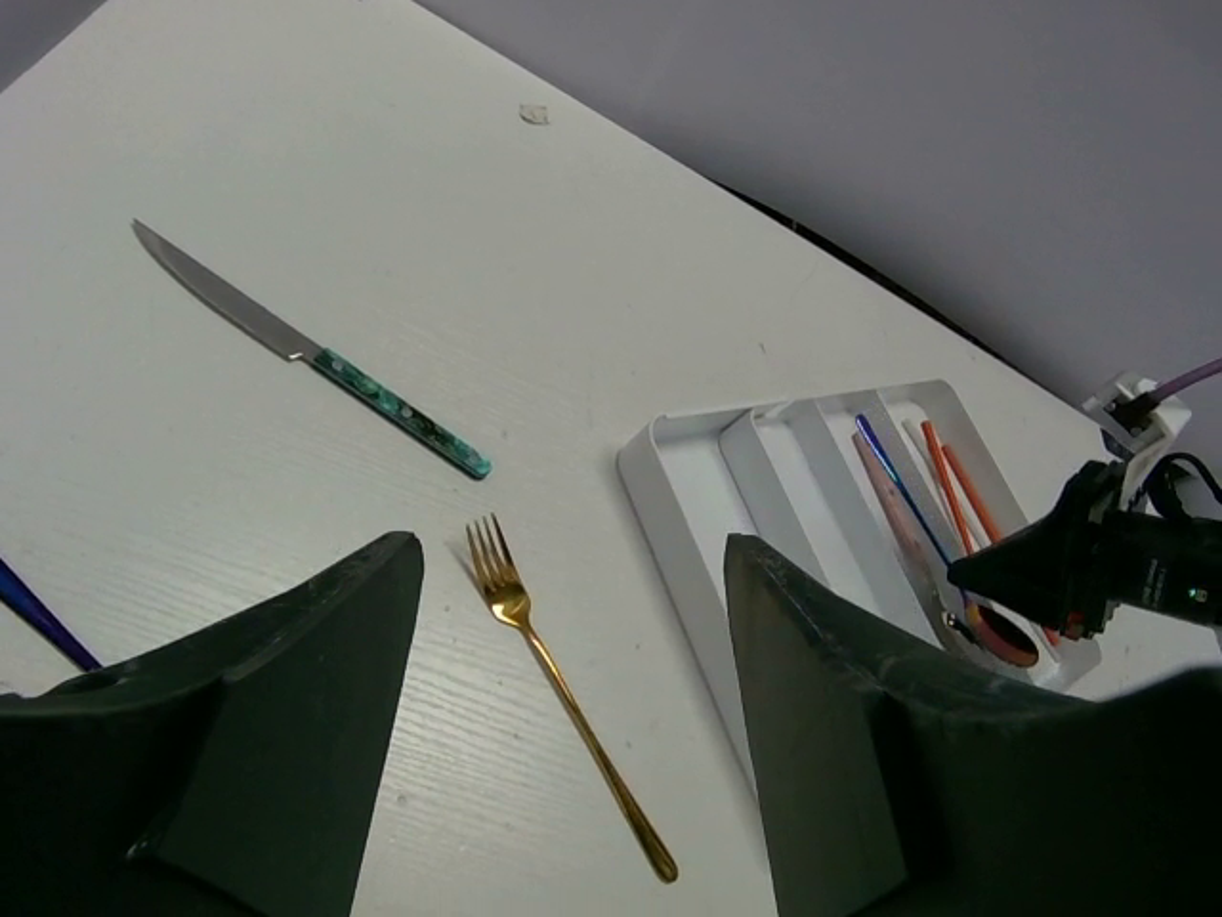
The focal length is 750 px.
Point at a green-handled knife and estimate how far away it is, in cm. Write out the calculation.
Location: (218, 295)
Endpoints: (140, 242), (486, 474)
Apparent span = sqrt((486 - 140)^2 + (474 - 242)^2) = 417 px
Physical span ≈ 22.5 cm
Distance from the camera = focal length * physical span / apparent span = 750 * 22.5 / 417 = 40.5 cm
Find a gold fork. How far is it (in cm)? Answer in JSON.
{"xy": [503, 591], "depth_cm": 41.0}
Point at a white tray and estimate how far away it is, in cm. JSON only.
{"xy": [774, 472], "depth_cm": 50.4}
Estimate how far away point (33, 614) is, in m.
0.308
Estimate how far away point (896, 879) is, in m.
0.069
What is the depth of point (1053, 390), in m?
0.866
